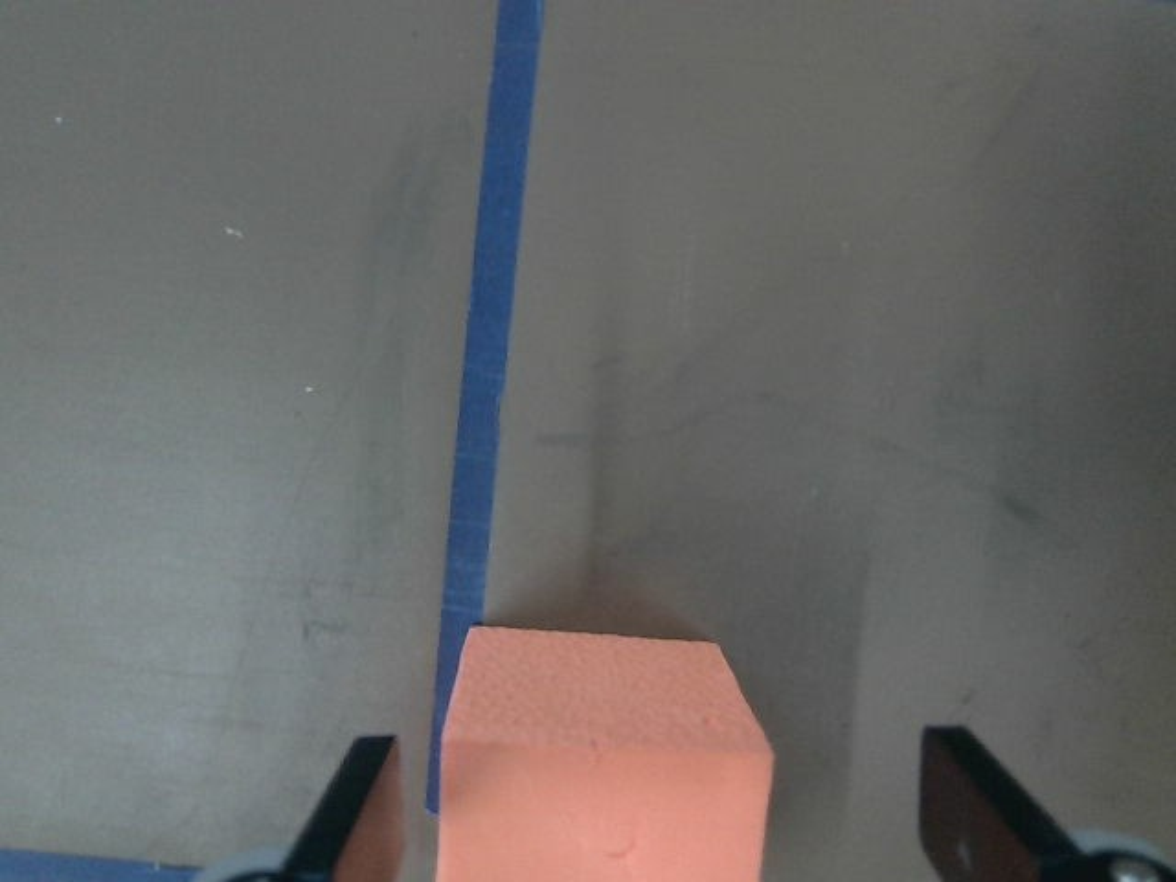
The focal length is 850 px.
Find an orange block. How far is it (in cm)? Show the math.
Position in the image: (607, 757)
Edge pixels: (441, 753), (772, 763)
Apparent size = √((772 − 441)² + (763 − 753)²) = 331 px
Real size ≈ 5.7 cm
Depth = focal length × real size / apparent size = 850 × 5.7 / 331 = 14.6 cm
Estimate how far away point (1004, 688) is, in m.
0.209
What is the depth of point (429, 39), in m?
0.190
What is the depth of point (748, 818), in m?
0.148
